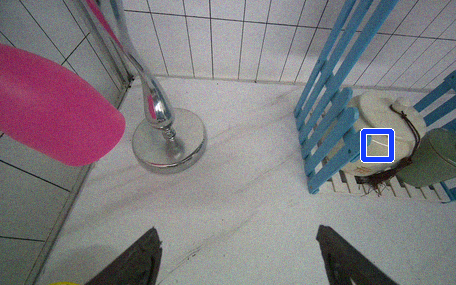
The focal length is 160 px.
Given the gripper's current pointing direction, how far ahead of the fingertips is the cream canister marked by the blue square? 141 millimeters
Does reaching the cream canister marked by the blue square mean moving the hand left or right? right
